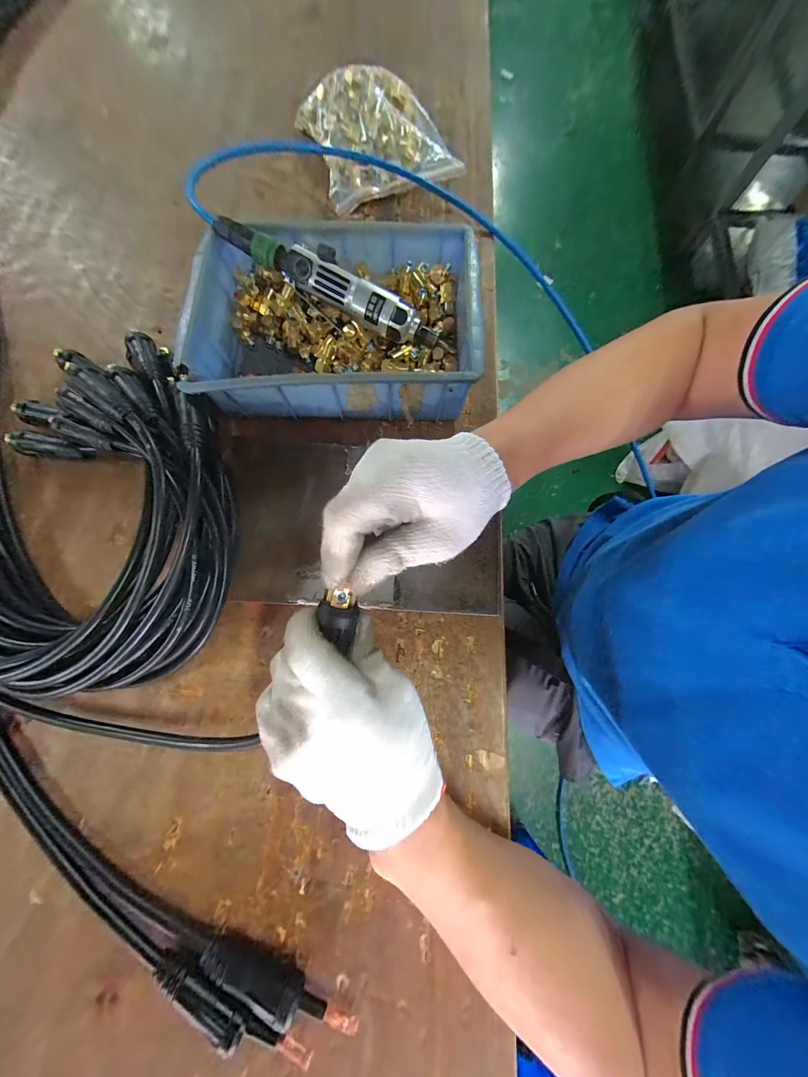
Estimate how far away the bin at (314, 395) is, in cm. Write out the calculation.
Opposite edges: (177, 329), (485, 337)
Real size ≈ 35.1 cm
Size in pixels = √((485 - 177)² + (337 - 329)²) = 308 px
Focal length ≈ 340 px
Depth = focal length × real size / size in pixels = 340 × 35.1 / 308 = 38.7 cm
